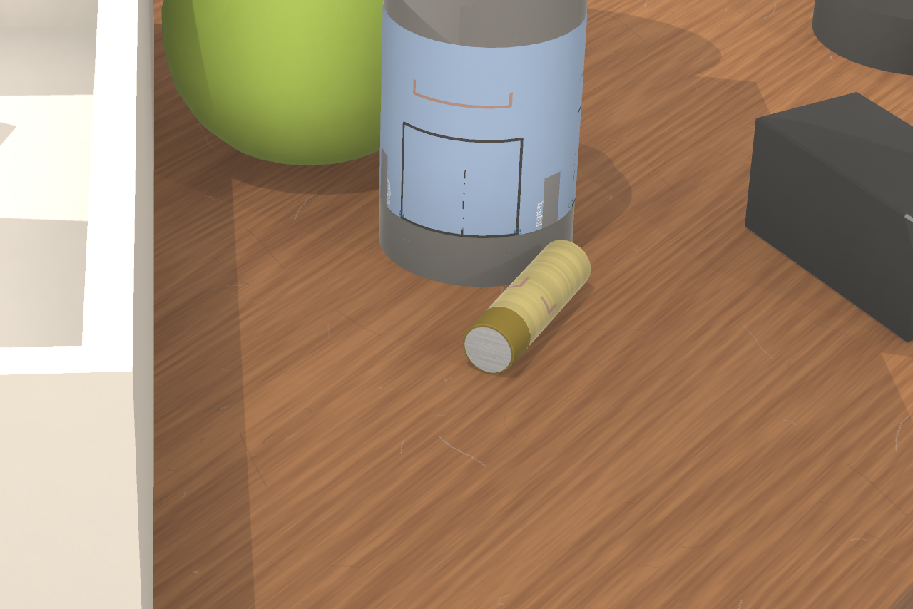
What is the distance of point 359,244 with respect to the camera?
0.698 metres

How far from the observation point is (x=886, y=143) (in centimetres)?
68.4

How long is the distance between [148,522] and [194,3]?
0.222 m

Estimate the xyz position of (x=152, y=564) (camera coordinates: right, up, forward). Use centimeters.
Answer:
(-6.7, -5.8, 56.4)

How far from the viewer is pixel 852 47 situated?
808 mm

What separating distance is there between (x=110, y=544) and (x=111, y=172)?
0.078 m

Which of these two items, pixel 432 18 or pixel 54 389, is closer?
pixel 54 389

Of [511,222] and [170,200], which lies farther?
[170,200]

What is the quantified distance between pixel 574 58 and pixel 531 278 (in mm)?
59

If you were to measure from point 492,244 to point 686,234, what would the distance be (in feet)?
0.213

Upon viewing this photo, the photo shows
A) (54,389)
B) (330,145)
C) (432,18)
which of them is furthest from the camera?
(330,145)

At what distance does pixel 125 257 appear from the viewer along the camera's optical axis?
447 millimetres

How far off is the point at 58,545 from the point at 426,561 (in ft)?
0.510

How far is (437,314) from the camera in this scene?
66.7 centimetres

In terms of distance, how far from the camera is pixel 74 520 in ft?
1.409

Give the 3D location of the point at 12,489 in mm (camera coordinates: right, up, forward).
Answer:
(-74, -31, 425)

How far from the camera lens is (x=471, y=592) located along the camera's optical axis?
565mm

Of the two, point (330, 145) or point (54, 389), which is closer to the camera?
point (54, 389)

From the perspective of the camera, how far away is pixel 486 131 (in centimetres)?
65.6

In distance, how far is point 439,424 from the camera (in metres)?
0.622

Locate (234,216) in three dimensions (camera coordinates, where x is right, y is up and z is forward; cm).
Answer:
(-6.2, 2.5, 70.9)

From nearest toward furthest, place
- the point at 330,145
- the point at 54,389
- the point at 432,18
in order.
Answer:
the point at 54,389
the point at 432,18
the point at 330,145

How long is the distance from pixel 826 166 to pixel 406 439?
142mm
